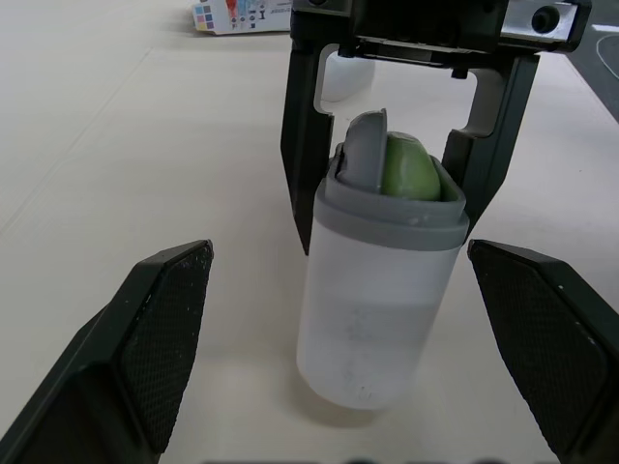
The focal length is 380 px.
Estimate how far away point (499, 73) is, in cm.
11.0
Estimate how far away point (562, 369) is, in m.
0.066
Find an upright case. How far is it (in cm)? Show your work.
Pixel: (379, 291)
Edges: (311, 238), (445, 289)
Size in pixels = √((445 − 311)² + (289 − 238)²) = 143 px
Physical size ≈ 4.1 cm
Depth = focal length × physical size / size in pixels = 380 × 4.1 / 143 = 10.9 cm
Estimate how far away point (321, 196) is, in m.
0.107
